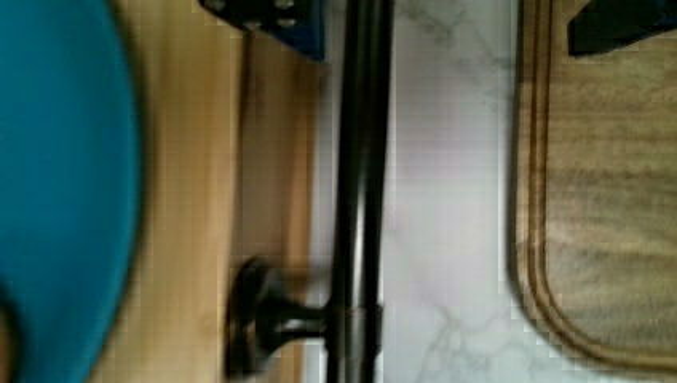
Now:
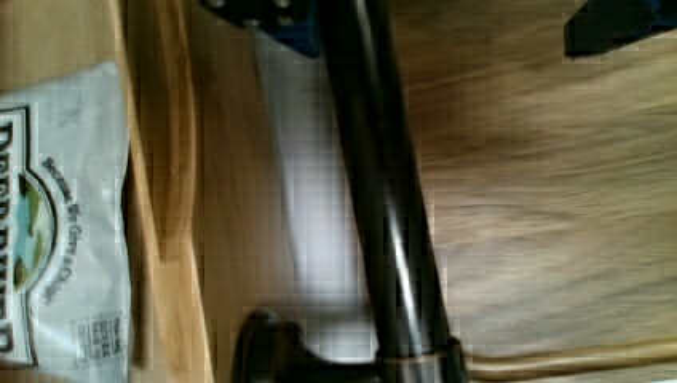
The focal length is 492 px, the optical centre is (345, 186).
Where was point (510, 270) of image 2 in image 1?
[638, 278]
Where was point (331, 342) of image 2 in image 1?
[469, 302]
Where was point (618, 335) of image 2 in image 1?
out of view
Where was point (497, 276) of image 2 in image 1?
[626, 280]
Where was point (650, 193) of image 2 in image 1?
out of view
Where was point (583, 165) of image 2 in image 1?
out of view
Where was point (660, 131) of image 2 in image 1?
out of view
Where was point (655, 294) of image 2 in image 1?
out of view
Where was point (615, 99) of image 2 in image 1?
out of view
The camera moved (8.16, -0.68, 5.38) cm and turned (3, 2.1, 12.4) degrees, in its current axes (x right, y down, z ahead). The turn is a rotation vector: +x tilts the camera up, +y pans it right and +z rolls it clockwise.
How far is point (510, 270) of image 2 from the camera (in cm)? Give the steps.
Match in image 1: (638, 278)
Lens distortion: small
Without the rotation = (638, 278) rotated by (-3, -2.1, -12.4) degrees = (632, 240)
Shift in x = 632 − 510 = 122 px
Pixels from centre = 632 − 345 = 287 px
Depth = (focal length × move right − pixels from centre × move ahead) ÷ shift = (492 × 8.16 − 287 × 5.38) ÷ 122 = (4014.72 − 1544.06) ÷ 122 = 2470.66 ÷ 122 = 20.3 cm
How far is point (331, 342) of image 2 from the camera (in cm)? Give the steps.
Match in image 1: (469, 302)
Lens distortion: small
Without the rotation = (469, 302) rotated by (-3, -2.1, -12.4) degrees = (476, 300)
Shift in x = 476 − 331 = 145 px
Pixels from centre = 476 − 345 = 131 px
Depth = (focal length × move right − pixels from centre × move ahead) ÷ shift = (492 × 8.16 − 131 × 5.38) ÷ 145 = (4014.72 − 704.78) ÷ 145 = 3309.94 ÷ 145 = 22.8 cm
